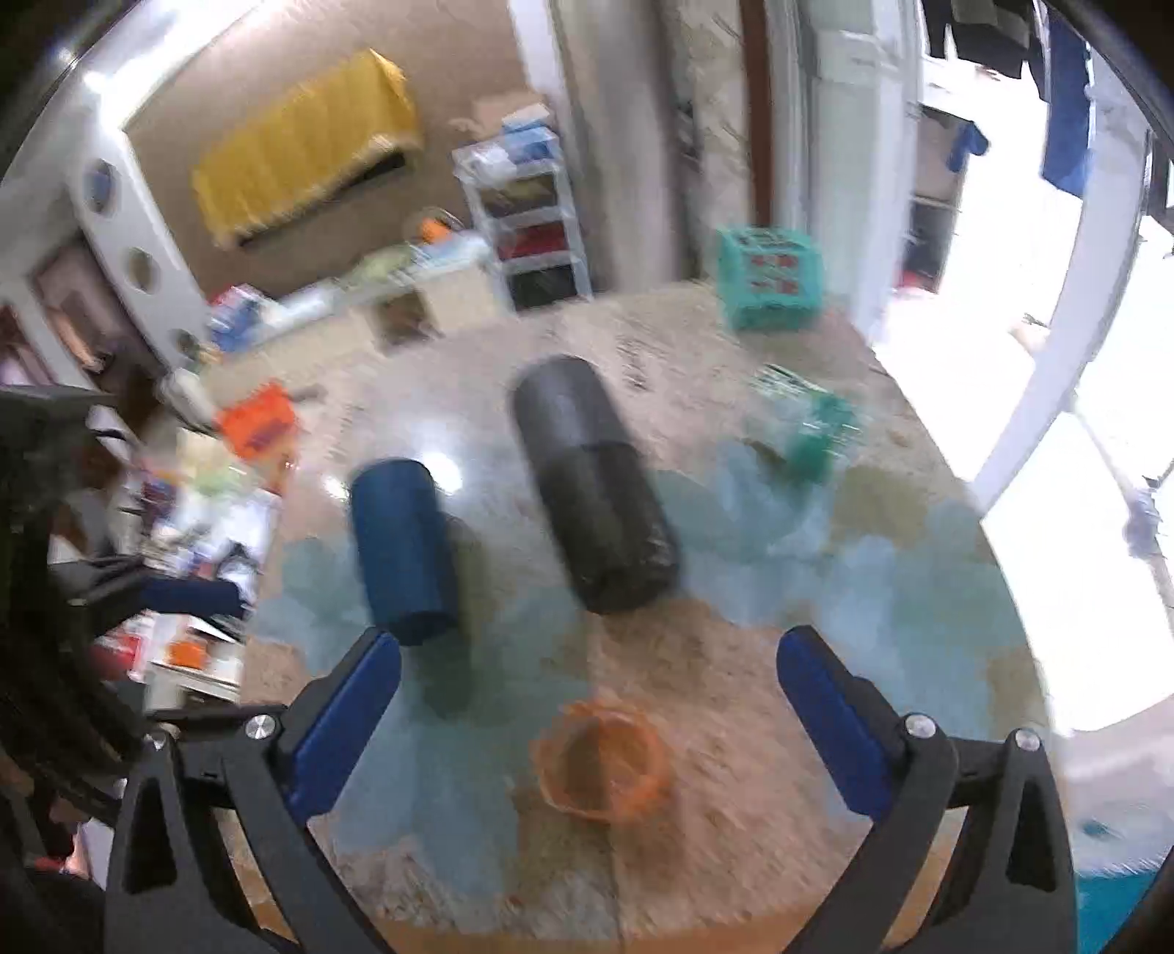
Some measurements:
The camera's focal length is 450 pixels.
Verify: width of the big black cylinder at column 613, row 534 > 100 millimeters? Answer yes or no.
No
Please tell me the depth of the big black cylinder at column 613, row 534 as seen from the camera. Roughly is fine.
About 245 millimeters.
